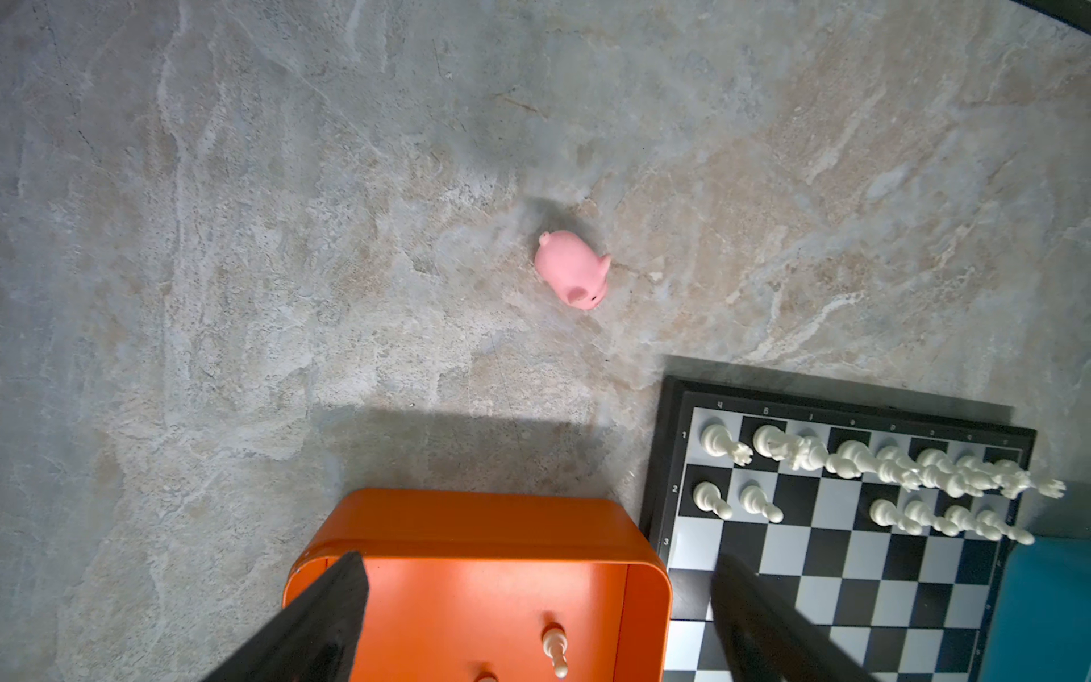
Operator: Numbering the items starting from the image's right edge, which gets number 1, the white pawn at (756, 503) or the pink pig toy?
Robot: The white pawn.
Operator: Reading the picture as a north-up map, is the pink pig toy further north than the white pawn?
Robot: Yes.
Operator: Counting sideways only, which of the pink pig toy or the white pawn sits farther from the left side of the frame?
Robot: The white pawn.
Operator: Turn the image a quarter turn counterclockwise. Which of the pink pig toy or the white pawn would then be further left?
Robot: The pink pig toy.
